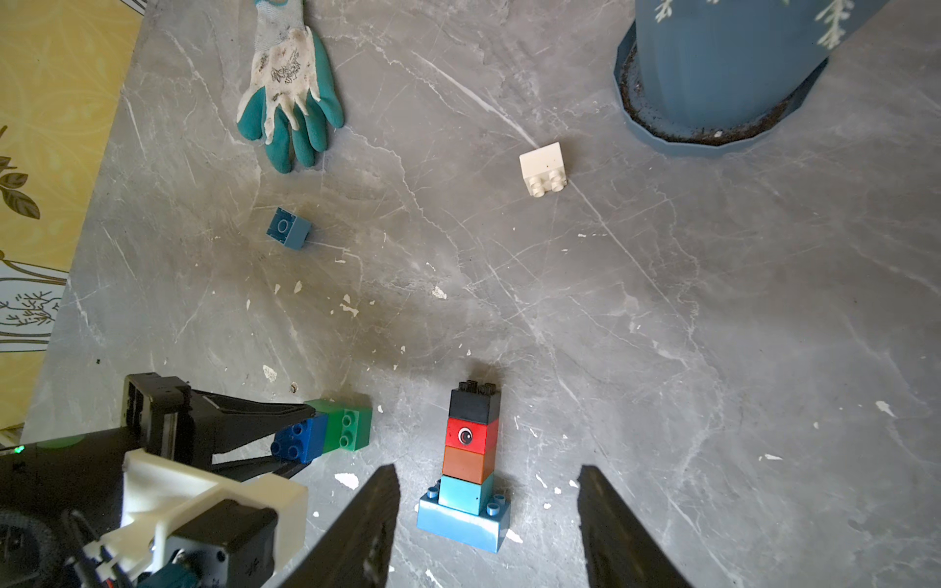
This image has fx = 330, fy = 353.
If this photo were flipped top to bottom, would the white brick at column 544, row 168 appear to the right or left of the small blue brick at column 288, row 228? Right.
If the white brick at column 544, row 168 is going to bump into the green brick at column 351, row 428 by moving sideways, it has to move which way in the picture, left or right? Left.
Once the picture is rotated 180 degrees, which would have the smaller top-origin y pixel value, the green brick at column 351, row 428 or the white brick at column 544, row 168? The green brick.
